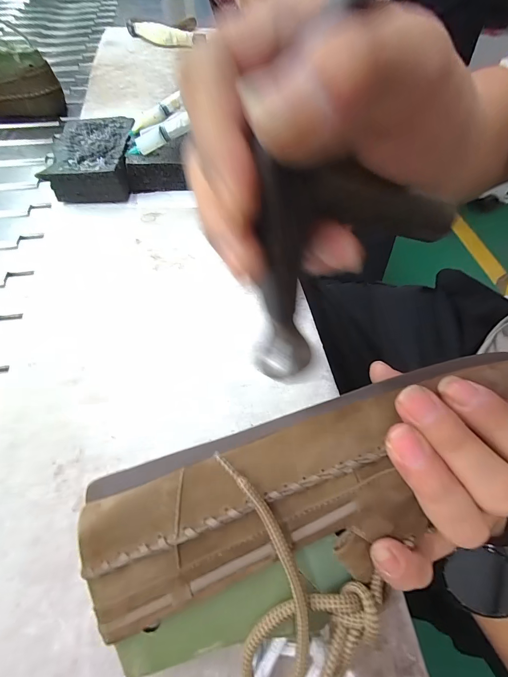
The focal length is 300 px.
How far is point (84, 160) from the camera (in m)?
0.342
